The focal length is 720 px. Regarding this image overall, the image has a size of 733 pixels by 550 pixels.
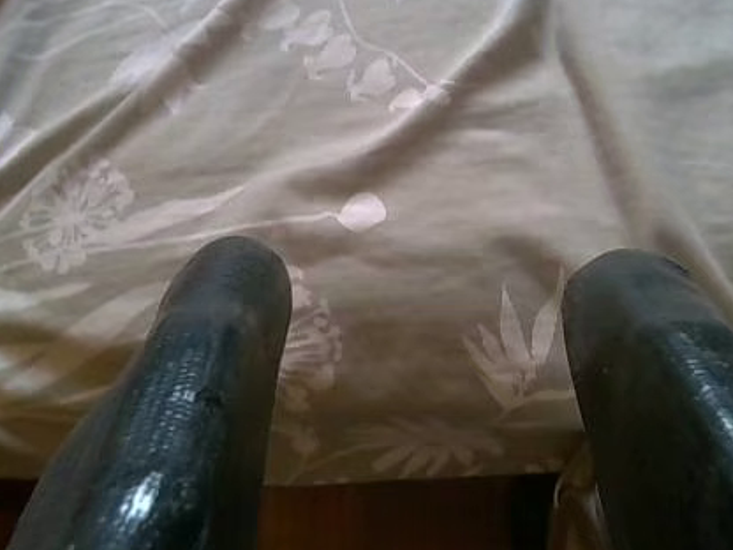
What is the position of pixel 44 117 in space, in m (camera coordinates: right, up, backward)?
(-0.171, 0.084, -0.375)

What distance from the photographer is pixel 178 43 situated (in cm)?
37.6

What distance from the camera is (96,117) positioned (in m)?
0.37

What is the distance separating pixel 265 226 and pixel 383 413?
0.349ft

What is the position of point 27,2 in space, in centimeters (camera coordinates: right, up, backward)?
(-19.4, 15.5, -39.9)

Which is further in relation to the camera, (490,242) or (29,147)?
(29,147)

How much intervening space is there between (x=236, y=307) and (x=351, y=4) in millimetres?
324

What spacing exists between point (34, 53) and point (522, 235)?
0.28 meters

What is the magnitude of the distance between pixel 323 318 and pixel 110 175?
13.4 cm

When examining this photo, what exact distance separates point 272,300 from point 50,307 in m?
0.30

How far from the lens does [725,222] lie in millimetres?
306

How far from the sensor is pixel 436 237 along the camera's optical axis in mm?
326

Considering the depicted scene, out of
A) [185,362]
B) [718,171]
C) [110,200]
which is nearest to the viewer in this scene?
[185,362]

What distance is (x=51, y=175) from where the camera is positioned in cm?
36.5

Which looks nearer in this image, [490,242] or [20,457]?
[490,242]

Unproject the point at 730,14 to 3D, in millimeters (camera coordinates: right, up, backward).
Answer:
(174, 125, -333)

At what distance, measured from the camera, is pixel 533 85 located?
33.9 cm

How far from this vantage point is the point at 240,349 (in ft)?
0.24

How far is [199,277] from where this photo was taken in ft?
0.29

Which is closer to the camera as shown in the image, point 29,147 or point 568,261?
point 568,261

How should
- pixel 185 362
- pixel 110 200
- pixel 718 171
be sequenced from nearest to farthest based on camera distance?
pixel 185 362, pixel 718 171, pixel 110 200

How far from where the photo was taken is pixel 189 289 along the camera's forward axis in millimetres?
86
